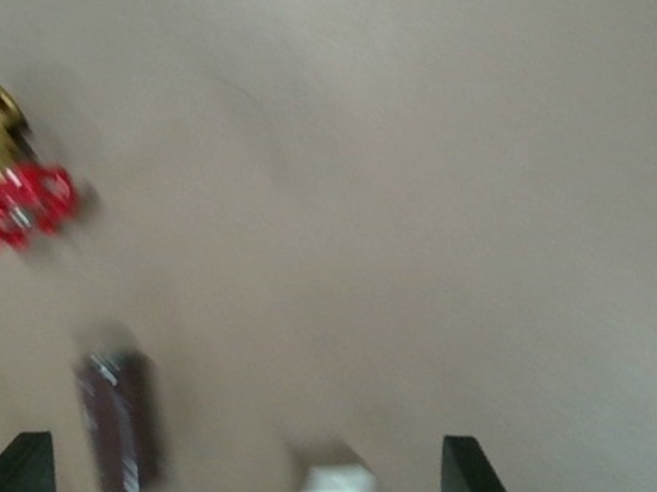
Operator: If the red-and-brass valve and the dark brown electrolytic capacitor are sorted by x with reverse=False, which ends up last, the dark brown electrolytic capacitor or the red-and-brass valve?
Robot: The dark brown electrolytic capacitor.
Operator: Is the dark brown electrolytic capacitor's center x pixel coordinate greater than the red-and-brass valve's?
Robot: Yes.
